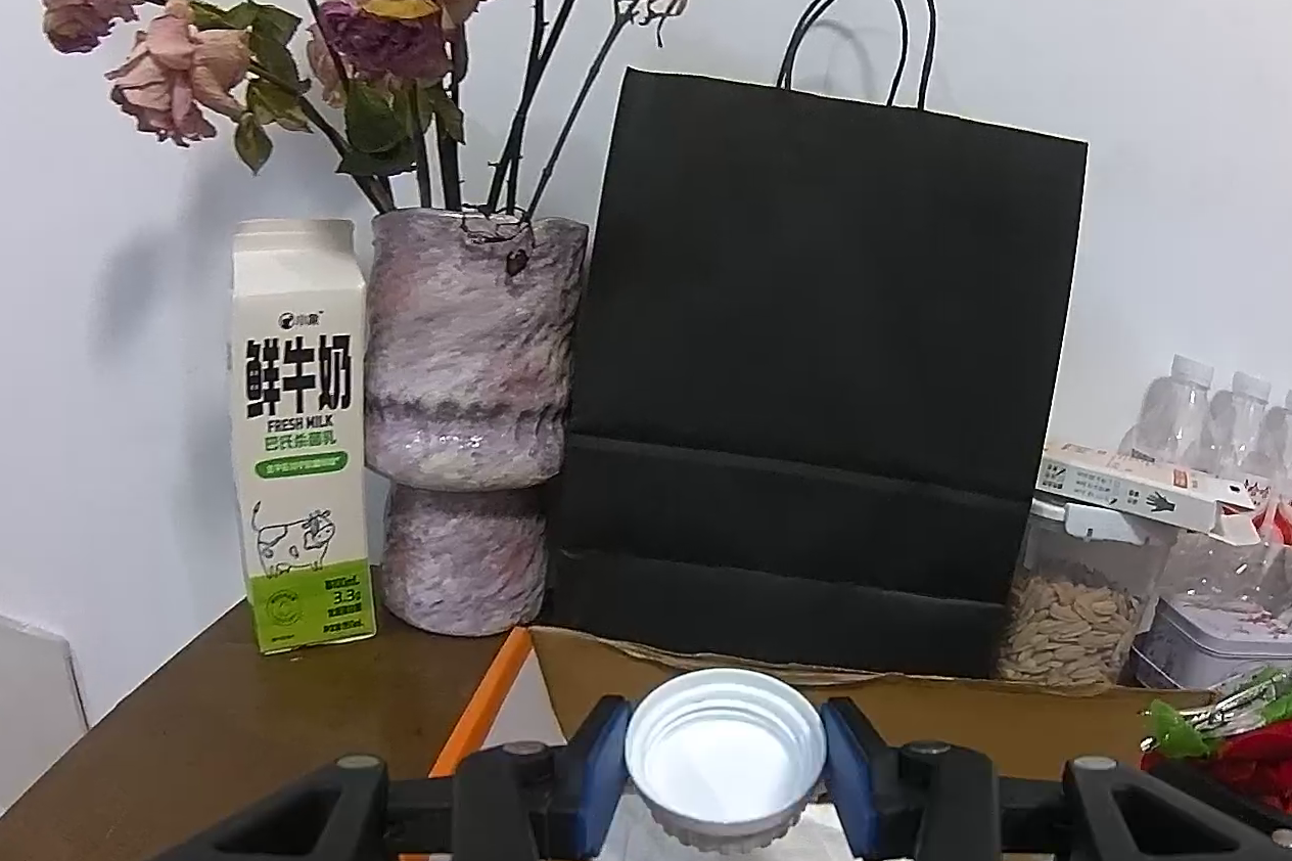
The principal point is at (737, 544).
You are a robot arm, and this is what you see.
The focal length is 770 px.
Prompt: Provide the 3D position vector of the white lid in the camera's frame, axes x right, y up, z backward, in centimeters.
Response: 0.0, -4.0, -13.1

